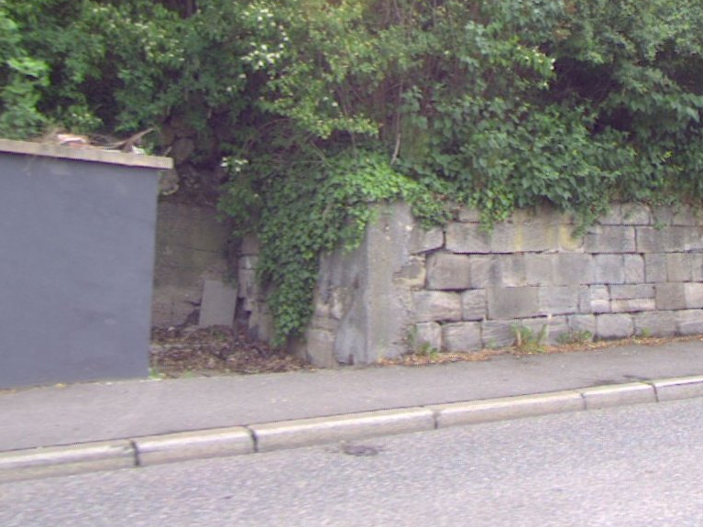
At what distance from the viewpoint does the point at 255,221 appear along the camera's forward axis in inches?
372

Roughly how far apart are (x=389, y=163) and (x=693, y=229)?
4.23 meters

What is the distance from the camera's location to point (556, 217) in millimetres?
9342

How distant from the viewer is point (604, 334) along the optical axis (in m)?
9.49

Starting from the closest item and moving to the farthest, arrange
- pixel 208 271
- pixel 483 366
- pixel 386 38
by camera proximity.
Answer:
pixel 483 366, pixel 386 38, pixel 208 271

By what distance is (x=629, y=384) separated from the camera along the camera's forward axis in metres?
7.39

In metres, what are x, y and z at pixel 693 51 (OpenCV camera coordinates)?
(3.49, -2.09, 9.35)

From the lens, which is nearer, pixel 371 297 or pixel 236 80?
pixel 371 297

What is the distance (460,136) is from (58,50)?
4.30m

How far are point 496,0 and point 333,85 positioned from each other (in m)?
1.70

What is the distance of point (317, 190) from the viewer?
8297 millimetres

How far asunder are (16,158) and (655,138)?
22.8 feet

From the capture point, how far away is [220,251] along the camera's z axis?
10306mm

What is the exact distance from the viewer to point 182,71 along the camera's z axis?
899 centimetres

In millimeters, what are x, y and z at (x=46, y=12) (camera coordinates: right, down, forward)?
(-3119, -2454, 8907)

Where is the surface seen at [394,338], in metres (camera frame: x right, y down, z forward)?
(0.37, 0.63, 8.02)

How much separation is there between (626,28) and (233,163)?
4039 millimetres

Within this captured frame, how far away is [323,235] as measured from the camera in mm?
8244

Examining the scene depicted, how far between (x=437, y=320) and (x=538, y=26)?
2.83 meters

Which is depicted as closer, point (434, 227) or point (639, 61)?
point (434, 227)

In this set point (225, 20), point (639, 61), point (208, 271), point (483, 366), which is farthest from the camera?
point (208, 271)

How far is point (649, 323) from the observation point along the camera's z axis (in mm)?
9995

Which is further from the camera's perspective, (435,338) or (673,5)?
(673,5)
